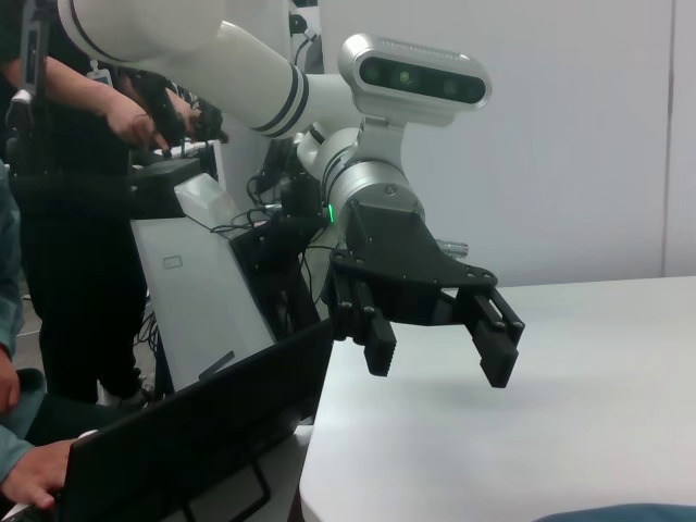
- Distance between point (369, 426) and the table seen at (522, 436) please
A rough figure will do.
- That's roughly 11 cm.
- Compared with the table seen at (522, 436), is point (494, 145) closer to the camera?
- no
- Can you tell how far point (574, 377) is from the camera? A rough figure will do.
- About 55 cm from the camera.
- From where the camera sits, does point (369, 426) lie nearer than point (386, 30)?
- yes
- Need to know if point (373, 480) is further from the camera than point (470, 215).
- no
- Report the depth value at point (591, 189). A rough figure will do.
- 86 cm.
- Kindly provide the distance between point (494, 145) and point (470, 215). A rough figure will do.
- It's about 10 cm.
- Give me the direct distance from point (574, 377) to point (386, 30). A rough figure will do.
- Somewhere around 48 cm.
